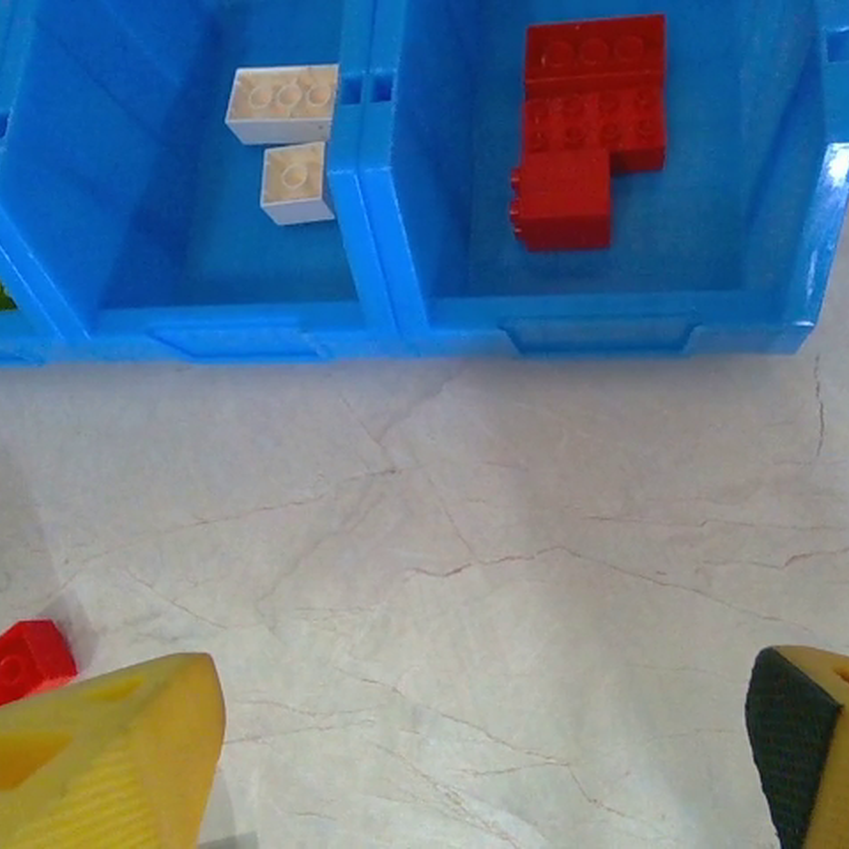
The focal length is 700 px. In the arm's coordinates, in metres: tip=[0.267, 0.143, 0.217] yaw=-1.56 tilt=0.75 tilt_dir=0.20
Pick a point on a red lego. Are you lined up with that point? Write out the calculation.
Red lego: at (579, 57)
Spot straight below the gripper: (572, 642)
Offset right in the picture ~ 0.018 m
Offset up in the picture ~ 0.259 m
Picture right, in the arm's axes = (cos(yaw), sin(yaw)) = (cos(-1.56), sin(-1.56)) = (0.011, -1.000)
Picture up, in the arm's axes = (-sin(yaw), cos(yaw)) = (1.000, 0.011)
Move = offset right * picture right + offset up * picture up = 0.018 * (0.011, -1.000) + 0.259 * (1.000, 0.011) = (0.259, -0.015) m
New position = tip + move = (0.267, 0.143) + (0.259, -0.015) = (0.526, 0.128) m
Length of the move = sqrt(0.259**2 + (-0.015)**2) = 0.259 m
Lined up (within 0.02 m)? 0.259 >= 0.02, so no
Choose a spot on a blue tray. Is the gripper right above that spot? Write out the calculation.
Blue tray: at (80, 151)
Spot straight below the gripper: (572, 642)
Offset right in the picture ~ -0.193 m
Offset up in the picture ~ 0.203 m
Picture right, in the arm's axes = (cos(yaw), sin(yaw)) = (cos(-1.56), sin(-1.56)) = (0.011, -1.000)
Picture up, in the arm's axes = (-sin(yaw), cos(yaw)) = (1.000, 0.011)
Move = offset right * picture right + offset up * picture up = -0.193 * (0.011, -1.000) + 0.203 * (1.000, 0.011) = (0.201, 0.195) m
New position = tip + move = (0.267, 0.143) + (0.201, 0.195) = (0.468, 0.338) m
Length of the move = sqrt(0.201**2 + 0.195**2) = 0.280 m
Lined up (within 0.02 m)? 0.280 >= 0.02, so no
